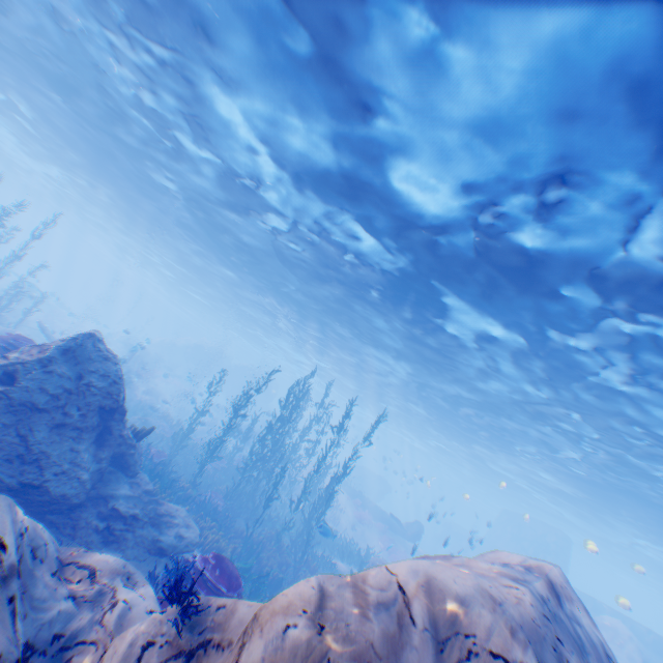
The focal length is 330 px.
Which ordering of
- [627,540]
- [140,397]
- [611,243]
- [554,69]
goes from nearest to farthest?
[554,69] < [611,243] < [140,397] < [627,540]

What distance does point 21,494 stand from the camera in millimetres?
6887

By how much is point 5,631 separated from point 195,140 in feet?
50.1

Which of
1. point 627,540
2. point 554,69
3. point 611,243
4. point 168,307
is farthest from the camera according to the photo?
point 168,307

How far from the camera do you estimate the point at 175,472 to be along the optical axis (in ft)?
54.5

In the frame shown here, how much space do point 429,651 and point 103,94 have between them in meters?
20.3

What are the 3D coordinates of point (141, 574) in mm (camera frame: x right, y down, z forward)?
(-2950, 3770, 5145)

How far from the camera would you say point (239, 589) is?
7.26 m

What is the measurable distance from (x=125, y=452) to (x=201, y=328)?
2954 inches

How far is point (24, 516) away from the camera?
3744mm

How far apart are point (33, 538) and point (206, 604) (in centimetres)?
241

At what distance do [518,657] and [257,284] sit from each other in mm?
24557

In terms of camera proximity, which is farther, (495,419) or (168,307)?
(168,307)

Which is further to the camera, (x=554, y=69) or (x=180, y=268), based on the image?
(x=180, y=268)

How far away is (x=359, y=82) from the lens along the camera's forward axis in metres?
7.78

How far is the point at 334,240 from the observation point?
1427 centimetres

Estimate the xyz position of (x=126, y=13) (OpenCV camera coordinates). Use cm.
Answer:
(-604, -937, 978)

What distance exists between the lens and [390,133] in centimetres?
848

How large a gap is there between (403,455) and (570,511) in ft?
149

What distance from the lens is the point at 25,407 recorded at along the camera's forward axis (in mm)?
6969

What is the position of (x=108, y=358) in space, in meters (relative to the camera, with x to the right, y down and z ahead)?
(-5.56, 0.68, 8.25)

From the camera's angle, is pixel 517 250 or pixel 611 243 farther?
pixel 517 250

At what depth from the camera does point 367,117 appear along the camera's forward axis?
8445 millimetres
